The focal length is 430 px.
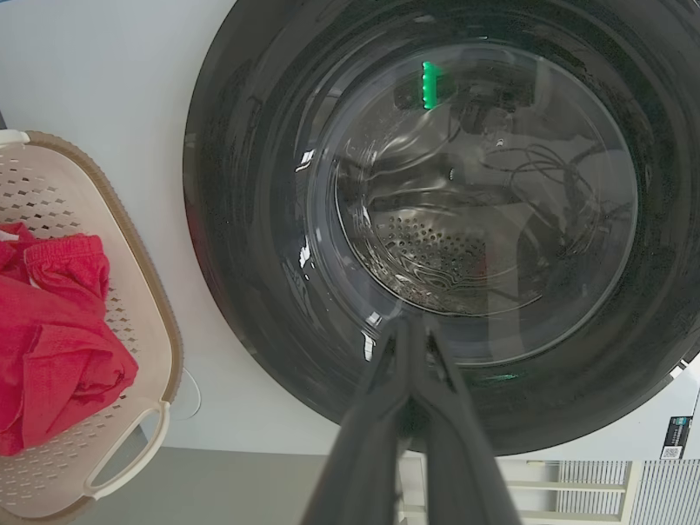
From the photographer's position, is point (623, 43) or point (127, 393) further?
point (127, 393)

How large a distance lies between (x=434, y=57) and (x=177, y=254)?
0.977 feet

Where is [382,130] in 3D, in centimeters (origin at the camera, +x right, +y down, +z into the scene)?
(2.7, -10.8, 34.7)

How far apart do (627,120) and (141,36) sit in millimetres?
370

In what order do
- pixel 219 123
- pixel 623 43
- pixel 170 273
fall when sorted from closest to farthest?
1. pixel 623 43
2. pixel 219 123
3. pixel 170 273

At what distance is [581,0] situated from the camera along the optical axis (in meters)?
0.241

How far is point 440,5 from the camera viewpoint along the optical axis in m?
0.270

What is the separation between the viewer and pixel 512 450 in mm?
385

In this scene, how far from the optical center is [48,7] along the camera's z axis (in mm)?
355

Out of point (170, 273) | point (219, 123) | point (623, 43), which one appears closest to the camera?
point (623, 43)

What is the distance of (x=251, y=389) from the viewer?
1.634 ft

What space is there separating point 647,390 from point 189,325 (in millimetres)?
448

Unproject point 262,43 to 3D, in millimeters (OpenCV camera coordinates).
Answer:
(-59, -147, 294)

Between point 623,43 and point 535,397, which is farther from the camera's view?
point 535,397

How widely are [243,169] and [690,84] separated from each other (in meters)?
0.318

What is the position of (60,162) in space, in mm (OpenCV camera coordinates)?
(-226, -79, 366)

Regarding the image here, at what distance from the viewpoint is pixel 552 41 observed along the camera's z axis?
0.877 feet

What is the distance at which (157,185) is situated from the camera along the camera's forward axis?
405 millimetres

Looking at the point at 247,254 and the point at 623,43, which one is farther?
the point at 247,254

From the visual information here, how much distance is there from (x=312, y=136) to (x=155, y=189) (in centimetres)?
16.1

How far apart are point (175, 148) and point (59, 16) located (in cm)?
12.8

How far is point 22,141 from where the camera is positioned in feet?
1.075

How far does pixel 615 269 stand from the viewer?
321 millimetres
